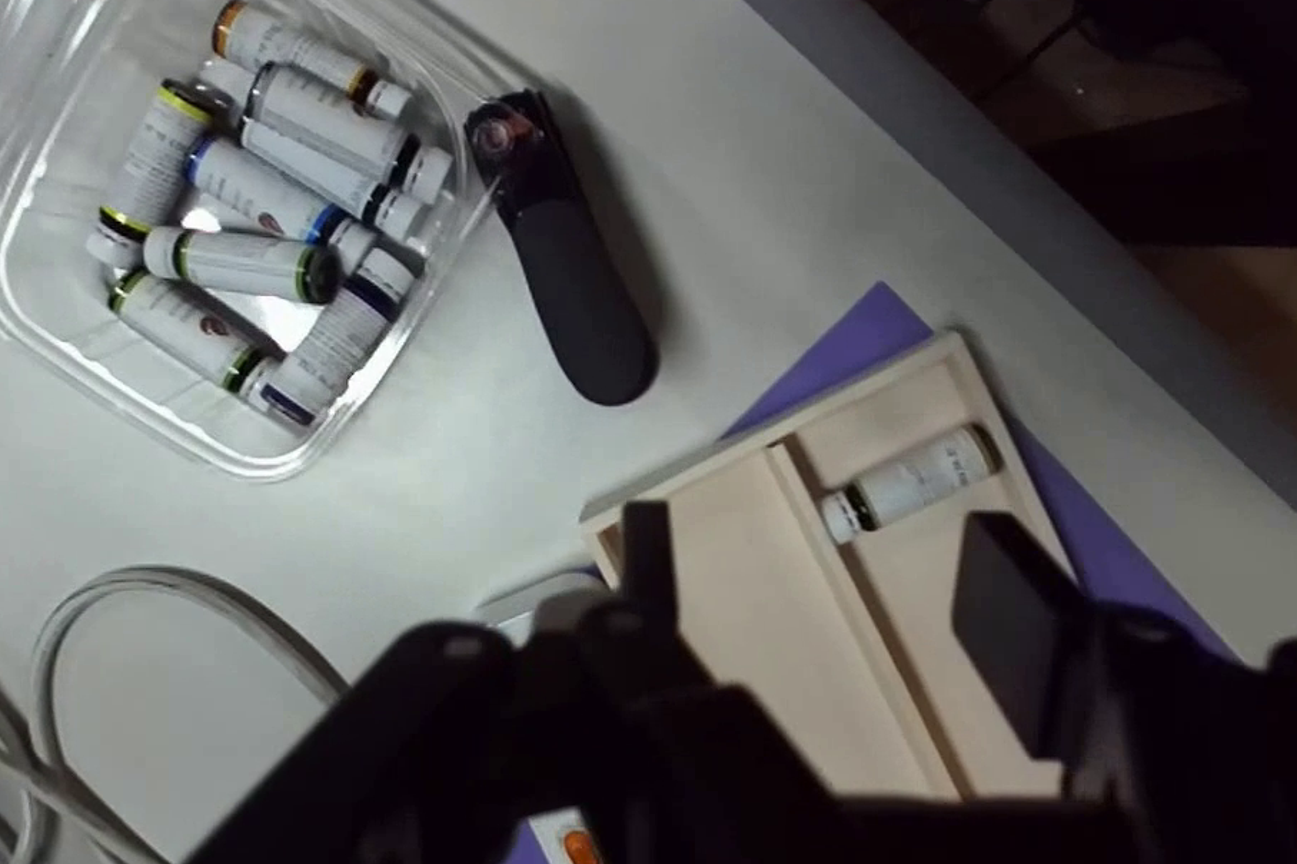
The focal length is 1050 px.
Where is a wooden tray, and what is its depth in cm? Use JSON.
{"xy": [814, 621], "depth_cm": 48.9}
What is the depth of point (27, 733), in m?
0.506
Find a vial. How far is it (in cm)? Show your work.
Position in the image: (947, 464)
Opposite edges: (824, 522), (991, 444)
Span in pixels = √((991 − 824)² + (522 − 444)²) = 184 px
True span ≈ 7.8 cm
Distance from the camera = focal length × true span ÷ span in pixels = 1050 × 7.8 ÷ 184 = 44.5 cm
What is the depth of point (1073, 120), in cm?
114.5
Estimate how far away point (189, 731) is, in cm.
50.5
